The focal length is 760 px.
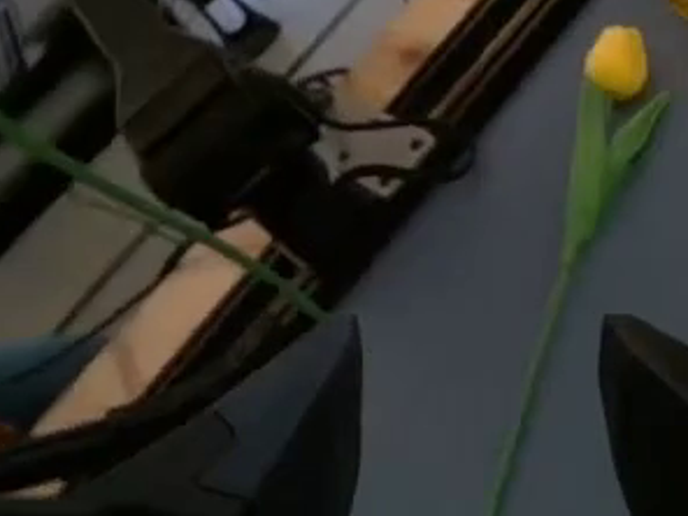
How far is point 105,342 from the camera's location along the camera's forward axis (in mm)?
632

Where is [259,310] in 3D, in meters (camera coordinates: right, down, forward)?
(-0.052, 0.032, 0.488)

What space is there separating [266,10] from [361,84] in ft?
8.567

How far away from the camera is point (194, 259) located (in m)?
0.603

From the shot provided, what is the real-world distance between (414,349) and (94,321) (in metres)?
2.159

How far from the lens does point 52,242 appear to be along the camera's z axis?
294.1cm

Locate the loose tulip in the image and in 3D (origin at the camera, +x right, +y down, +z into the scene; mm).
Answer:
(617, 61), at (148, -106, 390)

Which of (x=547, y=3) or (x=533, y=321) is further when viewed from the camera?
(x=547, y=3)

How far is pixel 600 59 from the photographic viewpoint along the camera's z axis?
393mm

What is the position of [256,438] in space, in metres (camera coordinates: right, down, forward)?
(-0.008, 0.016, 0.070)

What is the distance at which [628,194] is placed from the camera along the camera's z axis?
1.220 feet

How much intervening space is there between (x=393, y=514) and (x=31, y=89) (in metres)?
0.703

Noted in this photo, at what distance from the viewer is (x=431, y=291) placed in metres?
0.424

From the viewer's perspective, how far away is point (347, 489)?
0.313 feet

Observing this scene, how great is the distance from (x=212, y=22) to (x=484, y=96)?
272.6 cm

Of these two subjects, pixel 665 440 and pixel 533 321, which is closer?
pixel 665 440

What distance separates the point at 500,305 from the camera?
15.24 inches

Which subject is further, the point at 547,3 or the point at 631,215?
the point at 547,3
